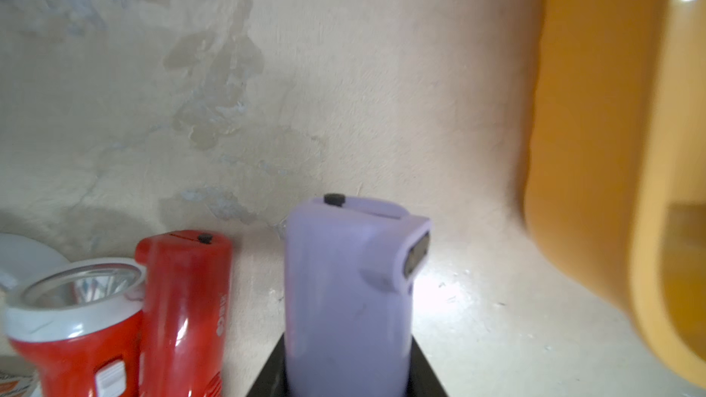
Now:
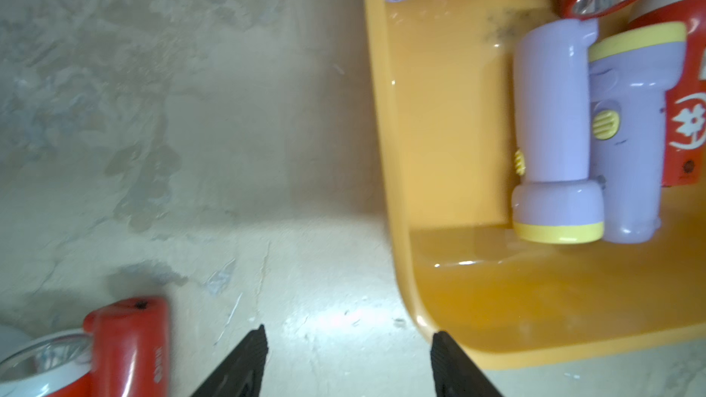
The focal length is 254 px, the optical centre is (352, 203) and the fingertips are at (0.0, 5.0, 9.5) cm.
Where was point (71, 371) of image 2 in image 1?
[120, 308]
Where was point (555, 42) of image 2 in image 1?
out of view
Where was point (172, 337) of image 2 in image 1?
[232, 283]
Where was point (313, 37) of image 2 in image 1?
out of view
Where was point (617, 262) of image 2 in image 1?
out of view
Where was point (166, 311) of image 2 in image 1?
[231, 252]
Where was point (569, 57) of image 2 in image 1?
out of view
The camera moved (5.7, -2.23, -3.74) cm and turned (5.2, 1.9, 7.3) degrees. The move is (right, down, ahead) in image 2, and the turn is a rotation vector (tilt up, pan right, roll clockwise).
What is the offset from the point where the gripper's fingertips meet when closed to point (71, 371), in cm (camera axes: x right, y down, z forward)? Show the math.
In image 1: (120, 308)
Lens distortion: small
Without the rotation = (120, 308) rotated by (-5.2, -1.9, -7.3) degrees = (110, 372)
Disparity in x = 110 - 71 = 39 px
Pixels from centre = 110 - 352 = -242 px
Depth = (focal length * move right - pixels from centre * move ahead) / disparity = (254 * 5.7 - (-242) * (-3.74)) / 39 = (1447.8 - 905.08) / 39 = 542.72 / 39 = 13.9 cm
Right of the camera: about -15.4 cm
Down from the camera: about 8.7 cm
Offset = (right, down, depth) - fingertips = (-15.4, 8.7, 13.9) - (0.0, 5.0, 9.5) = (-15.4, 3.7, 4.4) cm
If I closed now, would that point be between the fingertips? no
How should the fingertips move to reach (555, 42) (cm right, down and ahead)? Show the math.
In image 1: out of view, so can't triangulate
Depth: about 14.9 cm
Right of the camera: about 12.0 cm
Down from the camera: about -8.8 cm
Offset = (right, down, depth) - fingertips = (12.0, -8.8, 14.9) - (0.0, 5.0, 9.5) = (12.0, -13.8, 5.4) cm
If I closed now, would that point be between the fingertips? no
